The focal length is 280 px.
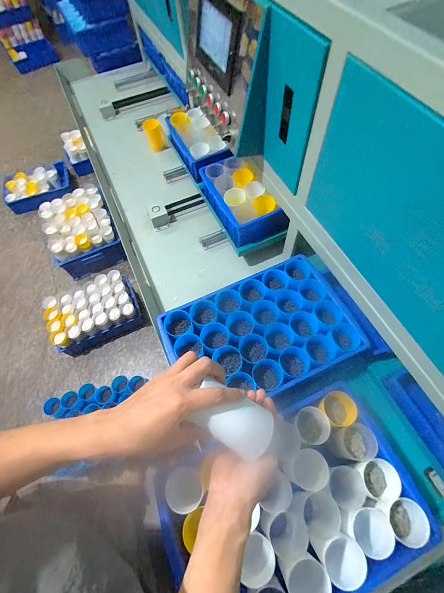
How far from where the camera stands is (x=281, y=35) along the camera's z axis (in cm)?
49.1

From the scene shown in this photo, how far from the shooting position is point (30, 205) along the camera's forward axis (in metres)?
1.67

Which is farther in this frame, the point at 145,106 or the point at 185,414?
the point at 145,106

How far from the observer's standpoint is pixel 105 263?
1483 mm

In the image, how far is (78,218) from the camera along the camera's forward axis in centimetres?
141.2

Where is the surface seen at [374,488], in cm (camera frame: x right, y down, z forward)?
(27.0, 33.8, 49.8)

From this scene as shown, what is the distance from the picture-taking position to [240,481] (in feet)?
1.03

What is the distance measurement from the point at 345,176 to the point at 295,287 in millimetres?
256

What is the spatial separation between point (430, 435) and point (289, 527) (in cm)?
34.6

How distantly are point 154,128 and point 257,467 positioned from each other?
1139 millimetres

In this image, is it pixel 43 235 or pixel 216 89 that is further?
pixel 43 235

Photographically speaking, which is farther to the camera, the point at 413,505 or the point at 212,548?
the point at 413,505

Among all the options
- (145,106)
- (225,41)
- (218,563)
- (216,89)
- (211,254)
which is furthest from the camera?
(145,106)

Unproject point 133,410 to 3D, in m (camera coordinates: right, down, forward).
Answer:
(-0.091, 0.117, 0.289)

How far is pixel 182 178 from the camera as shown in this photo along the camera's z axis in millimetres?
1049

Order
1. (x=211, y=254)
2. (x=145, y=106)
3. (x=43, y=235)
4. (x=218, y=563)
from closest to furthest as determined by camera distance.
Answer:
(x=218, y=563) < (x=211, y=254) < (x=145, y=106) < (x=43, y=235)

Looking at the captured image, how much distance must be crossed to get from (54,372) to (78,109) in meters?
1.14

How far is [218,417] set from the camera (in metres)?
0.32

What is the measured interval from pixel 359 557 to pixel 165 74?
5.189 feet

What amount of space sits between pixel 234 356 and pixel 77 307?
944 millimetres

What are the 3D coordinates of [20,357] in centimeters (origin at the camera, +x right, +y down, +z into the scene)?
(-94.5, 28.5, 132.1)

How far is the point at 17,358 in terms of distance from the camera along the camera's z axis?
1319mm

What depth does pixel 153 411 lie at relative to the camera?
0.29 meters
